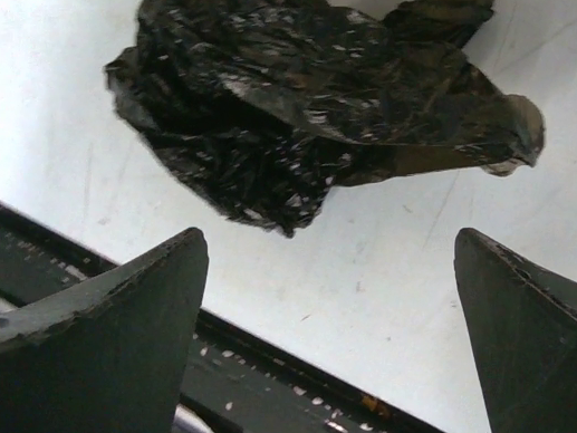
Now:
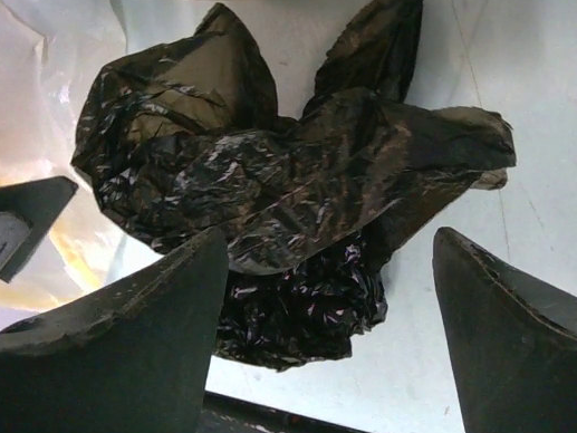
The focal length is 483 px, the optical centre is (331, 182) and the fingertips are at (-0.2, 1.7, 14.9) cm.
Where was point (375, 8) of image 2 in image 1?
[469, 1]
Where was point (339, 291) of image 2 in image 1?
[310, 183]
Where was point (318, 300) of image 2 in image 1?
[293, 181]
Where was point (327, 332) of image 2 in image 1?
[283, 210]
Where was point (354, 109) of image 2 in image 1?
[459, 64]
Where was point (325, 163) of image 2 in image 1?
[421, 85]
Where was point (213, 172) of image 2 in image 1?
[318, 28]
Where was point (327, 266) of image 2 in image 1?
[314, 157]
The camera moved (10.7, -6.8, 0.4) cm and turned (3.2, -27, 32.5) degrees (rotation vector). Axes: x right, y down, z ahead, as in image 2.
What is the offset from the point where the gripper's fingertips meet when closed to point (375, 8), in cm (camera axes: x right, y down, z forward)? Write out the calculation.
Match in image 1: (469, 1)
Lens distortion: small
Corrected for the turn = (469, 1) rotated by (-3.2, 27, -32.5) degrees = (599, -131)
Disparity in x = 599 - 375 = 224 px
Pixels from centre = 599 - 331 = 268 px
Depth = (focal length * move right - pixels from centre * move ahead) / disparity = (483 * 10.7 - 268 * 0.4) / 224 = (5168.1 - 107.2) / 224 = 5060.9 / 224 = 22.6 cm
Right of the camera = (x - centre x) * depth / focal length = (375 - 331) * 22.6 / 483 = 2.1 cm
Down from the camera = (y - centre y) * depth / focal length = (8 - 182) * 22.6 / 483 = -8.1 cm
Offset = (right, down, depth) - fingertips = (2.1, -8.1, 22.6) - (-0.2, 1.7, 14.9) = (2.3, -9.8, 7.7) cm
Between the fingers? no
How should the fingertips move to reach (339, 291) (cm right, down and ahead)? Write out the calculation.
Match in image 1: (310, 183)
Lens distortion: small
Corrected for the turn = (310, 183) rotated by (-3.2, 27, -32.5) degrees = (550, 154)
Disparity in x = 550 - 339 = 211 px
Pixels from centre = 550 - 331 = 219 px
Depth = (focal length * move right - pixels from centre * move ahead) / disparity = (483 * 10.7 - 219 * 0.4) / 211 = (5168.1 - 87.6) / 211 = 5080.5 / 211 = 24.1 cm
Right of the camera = (x - centre x) * depth / focal length = (339 - 331) * 24.1 / 483 = 0.4 cm
Down from the camera = (y - centre y) * depth / focal length = (291 - 182) * 24.1 / 483 = 5.4 cm
Offset = (right, down, depth) - fingertips = (0.4, 5.4, 24.1) - (-0.2, 1.7, 14.9) = (0.6, 3.7, 9.2) cm
Between the fingers? no
